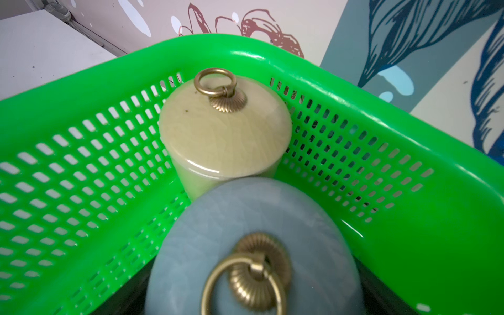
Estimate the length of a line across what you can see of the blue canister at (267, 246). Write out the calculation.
Physical span: about 7.0 cm
Edge pixels: (161, 246), (347, 246)
Apparent span = 347 - 161 = 186 px
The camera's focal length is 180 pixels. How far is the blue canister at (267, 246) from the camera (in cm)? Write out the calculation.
Depth = focal length * physical span / apparent span = 180 * 7.0 / 186 = 6.8 cm
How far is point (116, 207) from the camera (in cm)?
14.0
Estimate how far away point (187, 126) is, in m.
0.095
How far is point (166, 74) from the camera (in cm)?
13.1
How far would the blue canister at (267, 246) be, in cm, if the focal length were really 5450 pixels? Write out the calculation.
Depth = focal length * physical span / apparent span = 5450 * 7.0 / 186 = 205.1 cm
